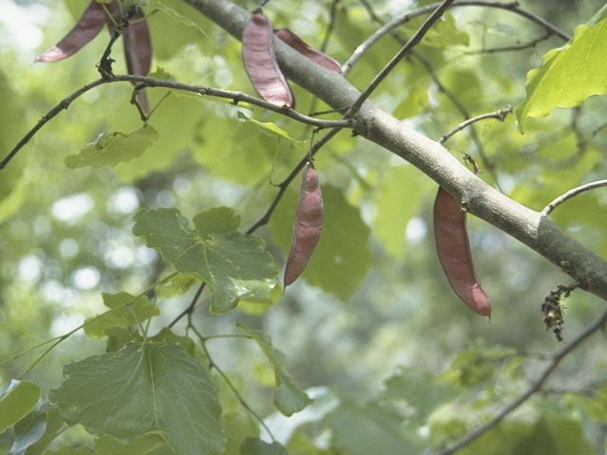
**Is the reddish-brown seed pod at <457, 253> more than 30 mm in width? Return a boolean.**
false

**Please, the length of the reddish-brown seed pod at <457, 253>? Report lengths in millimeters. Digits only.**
75

